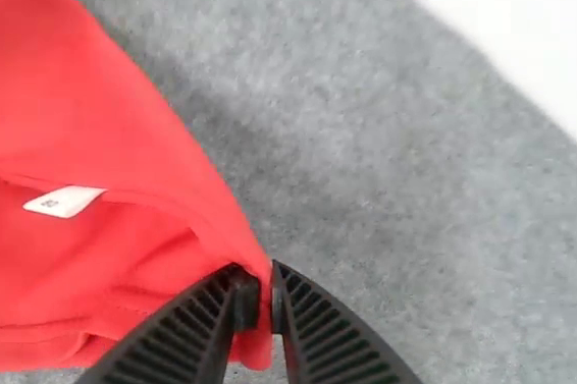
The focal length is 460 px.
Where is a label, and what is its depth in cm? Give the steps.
Position in the image: (63, 200)
Edges: (60, 188), (70, 217)
Span in the image = sqrt((70 - 60)**2 + (217 - 188)**2) = 31 px
True span ~ 1.1 cm
Depth = focal length * true span / span in the image = 460 * 1.1 / 31 = 16.3 cm
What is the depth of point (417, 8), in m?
0.306
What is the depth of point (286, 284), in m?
0.125
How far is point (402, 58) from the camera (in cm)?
29.9
